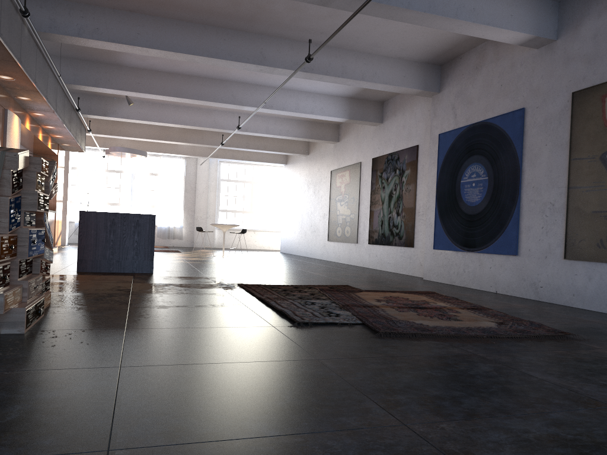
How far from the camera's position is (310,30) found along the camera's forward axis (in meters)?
8.27

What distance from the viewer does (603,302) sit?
6079mm

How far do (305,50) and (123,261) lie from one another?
4.60 m

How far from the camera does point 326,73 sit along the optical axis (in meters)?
8.92

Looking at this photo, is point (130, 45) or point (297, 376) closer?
point (297, 376)

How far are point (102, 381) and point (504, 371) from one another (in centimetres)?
218

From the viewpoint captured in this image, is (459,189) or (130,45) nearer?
(130,45)

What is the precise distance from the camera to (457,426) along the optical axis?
212cm

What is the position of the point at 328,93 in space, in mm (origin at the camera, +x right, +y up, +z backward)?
(48, 3298, -11879)

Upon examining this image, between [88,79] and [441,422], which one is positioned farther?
[88,79]

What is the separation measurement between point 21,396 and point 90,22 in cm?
702

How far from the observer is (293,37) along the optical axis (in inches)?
338

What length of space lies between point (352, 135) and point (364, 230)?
2.78m

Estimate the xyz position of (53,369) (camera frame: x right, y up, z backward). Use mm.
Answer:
(-1380, -665, -2663)

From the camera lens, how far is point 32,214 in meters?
4.17

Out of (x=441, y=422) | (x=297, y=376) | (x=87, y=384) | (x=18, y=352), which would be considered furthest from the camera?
(x=18, y=352)

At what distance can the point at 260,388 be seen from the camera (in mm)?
2500

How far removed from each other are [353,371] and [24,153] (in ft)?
9.10

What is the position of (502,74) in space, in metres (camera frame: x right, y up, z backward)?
(2.69, 2.49, -7.97)

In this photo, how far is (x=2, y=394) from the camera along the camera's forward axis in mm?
2247

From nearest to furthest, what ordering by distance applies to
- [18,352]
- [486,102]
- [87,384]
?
[87,384]
[18,352]
[486,102]

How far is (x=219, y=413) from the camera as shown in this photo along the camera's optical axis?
2.14 m

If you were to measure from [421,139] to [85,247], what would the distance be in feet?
21.6
